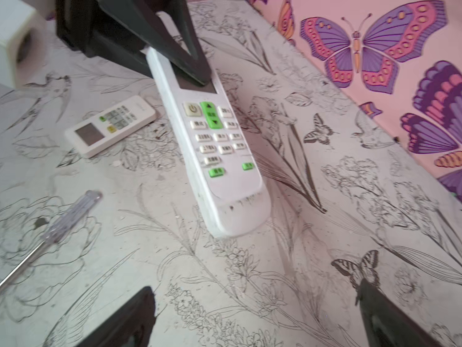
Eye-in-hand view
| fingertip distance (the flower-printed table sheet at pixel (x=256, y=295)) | 214 millimetres. |
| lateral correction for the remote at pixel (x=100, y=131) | 246 millimetres to the left. |
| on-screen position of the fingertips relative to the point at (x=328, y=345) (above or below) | Above. |
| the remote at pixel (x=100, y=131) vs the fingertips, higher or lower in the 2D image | Higher. |
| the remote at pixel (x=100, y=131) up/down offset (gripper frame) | 2 millimetres up. |
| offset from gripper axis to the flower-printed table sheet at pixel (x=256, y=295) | 2 millimetres to the right; 173 millimetres down. |
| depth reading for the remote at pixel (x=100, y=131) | 333 millimetres. |
